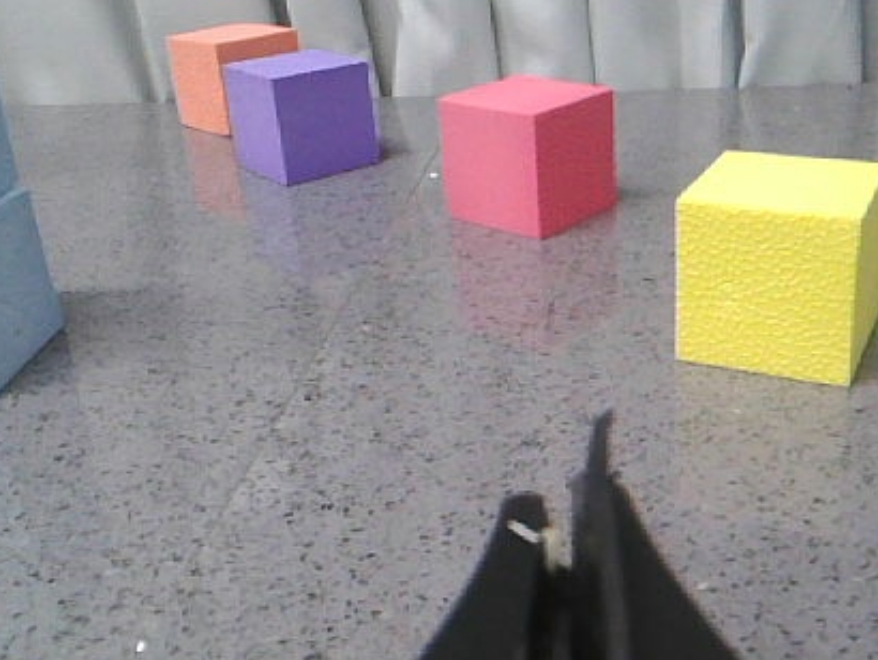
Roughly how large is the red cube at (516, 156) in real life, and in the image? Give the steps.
Actual size ≈ 8.2 cm
Endpoints: (443, 159), (612, 153)
Size in pixels = sqrt((612 - 443)^2 + (159 - 153)^2) = 169 px
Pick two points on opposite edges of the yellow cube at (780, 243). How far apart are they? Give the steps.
Actual size ≈ 7.9 cm
Endpoints: (770, 374), (788, 157)
Size in pixels = sqrt((788 - 770)^2 + (374 - 157)^2) = 218 px
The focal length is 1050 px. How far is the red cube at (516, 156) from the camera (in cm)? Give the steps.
Distance = focal length * actual size / size in pixels = 1050 * 8.2 / 169 = 50.9 cm
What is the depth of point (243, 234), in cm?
51.3
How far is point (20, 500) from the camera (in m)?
0.308
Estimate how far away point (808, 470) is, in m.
0.304
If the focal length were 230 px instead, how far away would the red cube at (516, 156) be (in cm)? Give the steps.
Distance = focal length * actual size / size in pixels = 230 * 8.2 / 169 = 11.2 cm
